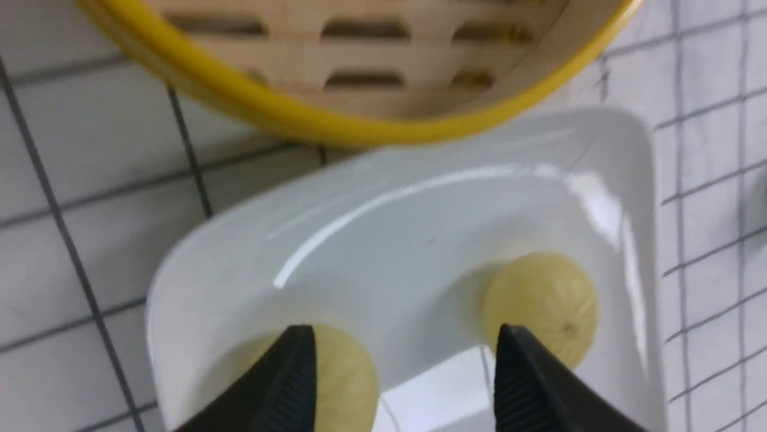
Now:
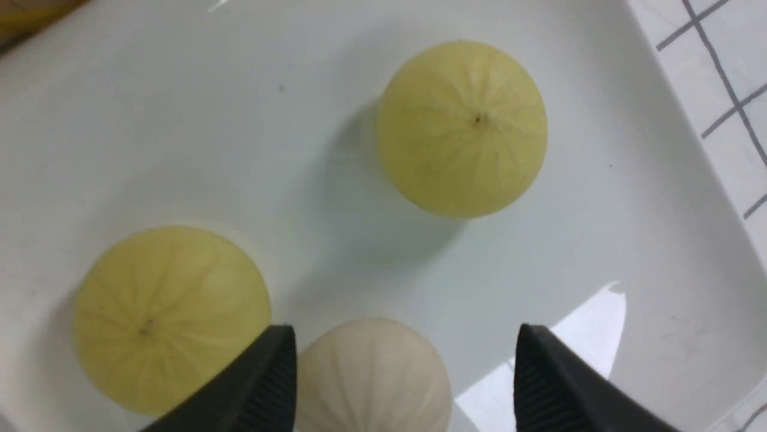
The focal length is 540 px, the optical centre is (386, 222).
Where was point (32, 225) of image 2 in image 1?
[231, 294]
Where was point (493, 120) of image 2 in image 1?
[578, 329]
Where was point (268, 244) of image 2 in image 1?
[380, 349]
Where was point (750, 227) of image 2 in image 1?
[668, 411]
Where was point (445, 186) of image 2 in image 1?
hidden
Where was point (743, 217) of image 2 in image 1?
[666, 403]
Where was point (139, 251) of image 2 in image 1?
[324, 348]
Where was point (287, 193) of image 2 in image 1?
[405, 315]
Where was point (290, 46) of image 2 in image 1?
[444, 215]
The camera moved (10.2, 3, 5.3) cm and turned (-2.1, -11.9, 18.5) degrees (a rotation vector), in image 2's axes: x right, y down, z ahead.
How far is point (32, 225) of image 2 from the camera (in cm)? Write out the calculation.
In image 1: (231, 294)
Lens distortion: small
Without the rotation = (231, 294) rotated by (2.1, 11.9, -18.5) degrees = (372, 298)
Parallax in x = 372 - 32 = 340 px
Pixels from centre = 372 - 386 = -14 px
Depth = (focal length · move right - pixels from centre · move ahead) / parallax = (540 · 10.2 - (-14) · 5.3) / 340 = (5508 - (-74.2)) / 340 = 5582.2 / 340 = 16.4 cm
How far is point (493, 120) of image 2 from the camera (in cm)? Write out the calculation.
In image 1: (578, 329)
Lens distortion: small
Without the rotation = (578, 329) rotated by (2.1, 11.9, -18.5) degrees = (738, 227)
Parallax in x = 738 - 493 = 245 px
Pixels from centre = 738 - 386 = 352 px
Depth = (focal length · move right - pixels from centre · move ahead) / parallax = (540 · 10.2 - 352 · 5.3) / 245 = (5508 - 1865.6) / 245 = 3642.4 / 245 = 14.9 cm
